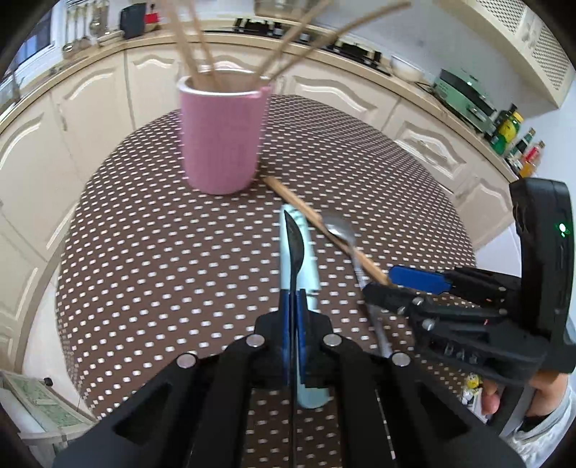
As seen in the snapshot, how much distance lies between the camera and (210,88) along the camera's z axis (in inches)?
5.62

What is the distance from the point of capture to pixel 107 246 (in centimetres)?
14.2

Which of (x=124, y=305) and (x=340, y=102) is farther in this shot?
(x=340, y=102)

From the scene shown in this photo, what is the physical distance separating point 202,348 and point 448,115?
0.804 meters

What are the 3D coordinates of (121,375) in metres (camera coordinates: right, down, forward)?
(-0.116, 0.093, 0.098)

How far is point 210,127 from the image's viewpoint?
0.137 m

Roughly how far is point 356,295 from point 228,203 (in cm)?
13.8

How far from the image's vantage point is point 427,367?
150mm

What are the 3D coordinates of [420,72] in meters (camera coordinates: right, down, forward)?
(0.481, -0.624, 0.529)

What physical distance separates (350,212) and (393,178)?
11.9cm

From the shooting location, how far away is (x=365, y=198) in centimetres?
24.2

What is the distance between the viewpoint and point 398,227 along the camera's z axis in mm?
230

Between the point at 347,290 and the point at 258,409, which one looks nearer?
the point at 258,409

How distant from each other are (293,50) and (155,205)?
25.11 inches

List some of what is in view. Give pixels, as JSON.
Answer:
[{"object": "sheathed knife", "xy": [300, 252]}]

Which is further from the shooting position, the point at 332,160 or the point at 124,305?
the point at 332,160

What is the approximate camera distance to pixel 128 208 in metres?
0.165

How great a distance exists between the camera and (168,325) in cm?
12.9
